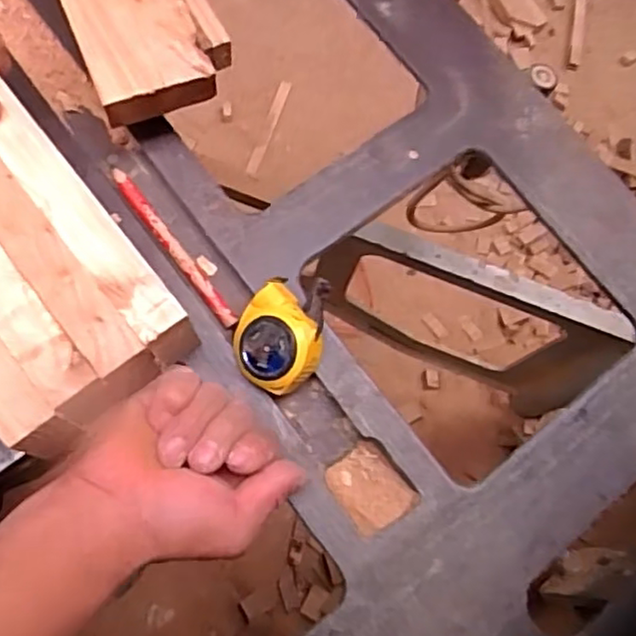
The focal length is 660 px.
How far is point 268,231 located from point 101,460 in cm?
20.0

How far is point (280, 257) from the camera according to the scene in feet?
1.517

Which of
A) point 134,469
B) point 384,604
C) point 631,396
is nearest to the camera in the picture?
point 134,469

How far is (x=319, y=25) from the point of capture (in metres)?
1.461

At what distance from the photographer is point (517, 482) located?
1.427ft

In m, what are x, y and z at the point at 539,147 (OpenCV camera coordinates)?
(0.170, -0.131, 0.508)

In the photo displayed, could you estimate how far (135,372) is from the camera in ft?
1.290

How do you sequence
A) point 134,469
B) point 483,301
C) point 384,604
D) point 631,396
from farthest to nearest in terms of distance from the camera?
point 483,301 > point 631,396 > point 384,604 > point 134,469

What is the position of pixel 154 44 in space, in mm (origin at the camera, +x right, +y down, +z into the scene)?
(-108, -181, 436)

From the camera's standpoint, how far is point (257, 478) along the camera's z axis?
0.376 metres

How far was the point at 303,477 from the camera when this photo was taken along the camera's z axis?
0.388m

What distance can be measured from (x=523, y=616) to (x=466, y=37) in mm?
432

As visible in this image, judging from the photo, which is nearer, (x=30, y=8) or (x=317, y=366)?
(x=317, y=366)

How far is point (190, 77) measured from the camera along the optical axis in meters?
0.430

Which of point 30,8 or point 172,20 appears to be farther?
point 30,8

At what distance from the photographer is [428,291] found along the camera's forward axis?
1341 millimetres

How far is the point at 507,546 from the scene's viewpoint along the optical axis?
16.59 inches

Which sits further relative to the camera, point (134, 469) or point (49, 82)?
point (49, 82)

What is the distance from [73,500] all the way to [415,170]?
32.7cm

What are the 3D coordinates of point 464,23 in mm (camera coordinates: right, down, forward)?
(120, -241, 541)

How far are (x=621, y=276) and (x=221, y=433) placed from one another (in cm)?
31.9

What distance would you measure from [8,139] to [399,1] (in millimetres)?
326

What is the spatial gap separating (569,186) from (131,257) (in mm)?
330
